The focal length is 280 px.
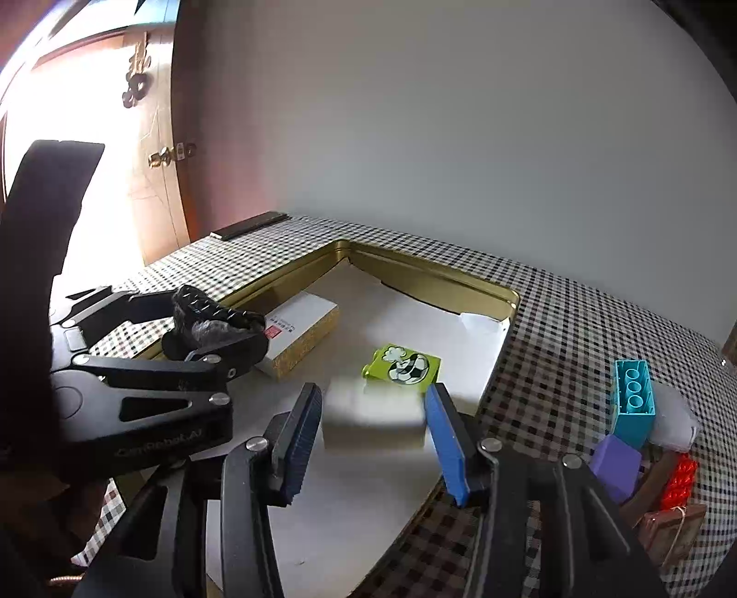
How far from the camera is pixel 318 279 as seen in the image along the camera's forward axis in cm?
28.6

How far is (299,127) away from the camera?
47.9 centimetres

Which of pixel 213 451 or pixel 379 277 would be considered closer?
pixel 213 451

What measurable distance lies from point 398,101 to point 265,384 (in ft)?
1.48

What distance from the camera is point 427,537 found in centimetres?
11.1

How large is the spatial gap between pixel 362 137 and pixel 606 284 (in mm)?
475

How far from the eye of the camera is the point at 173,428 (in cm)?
6.8

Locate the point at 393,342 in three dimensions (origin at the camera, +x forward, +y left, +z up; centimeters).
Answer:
(23.1, -1.8, -2.1)

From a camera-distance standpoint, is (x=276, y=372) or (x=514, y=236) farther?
(x=514, y=236)

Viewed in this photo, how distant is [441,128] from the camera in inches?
14.00

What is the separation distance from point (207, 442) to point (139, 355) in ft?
0.41

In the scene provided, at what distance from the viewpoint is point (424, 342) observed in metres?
0.23

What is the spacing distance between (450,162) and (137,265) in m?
1.56

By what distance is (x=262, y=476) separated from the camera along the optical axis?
0.210 feet

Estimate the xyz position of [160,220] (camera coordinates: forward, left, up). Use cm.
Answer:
(77.1, 76.1, 34.9)

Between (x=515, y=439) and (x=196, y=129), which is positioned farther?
(x=196, y=129)

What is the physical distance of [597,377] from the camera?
19.5cm
